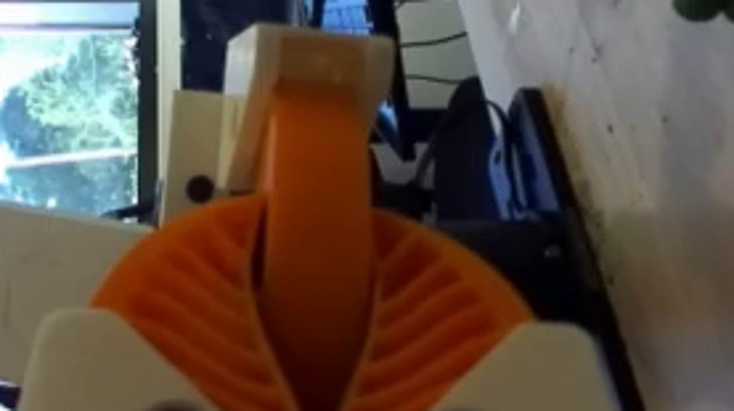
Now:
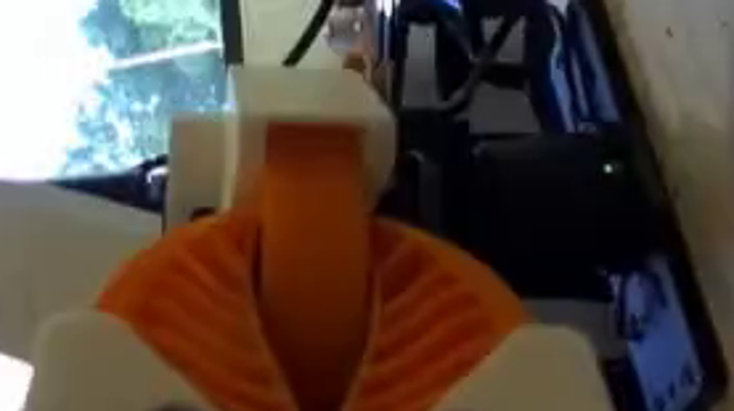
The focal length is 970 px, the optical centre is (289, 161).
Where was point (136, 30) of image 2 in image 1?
[40, 131]
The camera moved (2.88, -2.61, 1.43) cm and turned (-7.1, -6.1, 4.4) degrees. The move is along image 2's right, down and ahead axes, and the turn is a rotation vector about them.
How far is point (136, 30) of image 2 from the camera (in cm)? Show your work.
In image 1: (40, 131)
Lens distortion: small
Without the rotation = (40, 131) rotated by (7.1, 6.1, -4.4) degrees = (139, 27)
Disparity in x = 139 - 136 = 3 px, too small to triangulate
Depth ~ 277.3 cm
